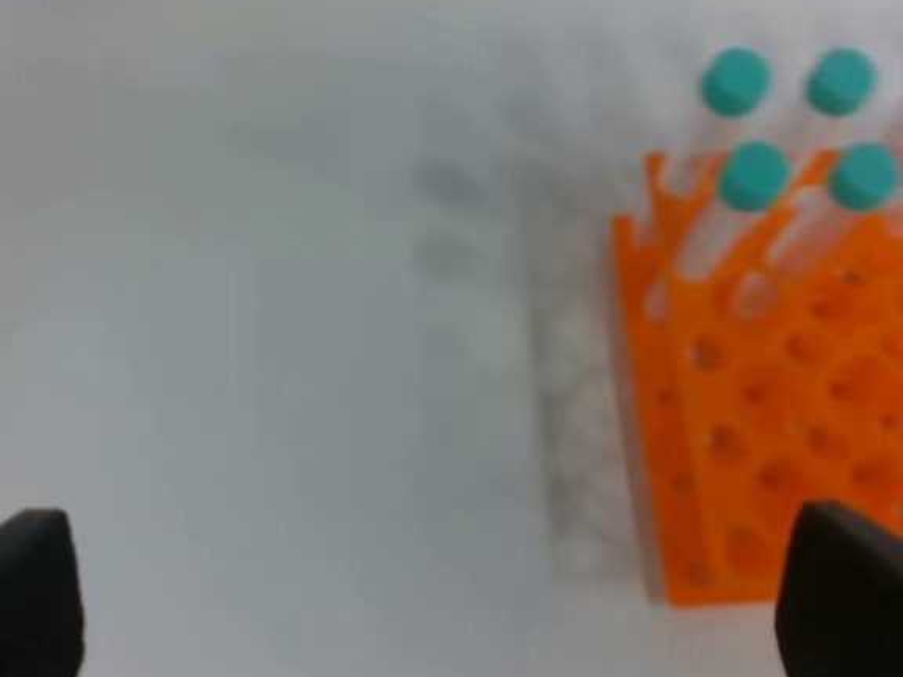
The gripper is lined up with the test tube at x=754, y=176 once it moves 10 cm to the right and 1 cm up.
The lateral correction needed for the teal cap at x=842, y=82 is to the right.
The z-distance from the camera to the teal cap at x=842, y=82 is 30 cm.
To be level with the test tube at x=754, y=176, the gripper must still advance 19 cm.
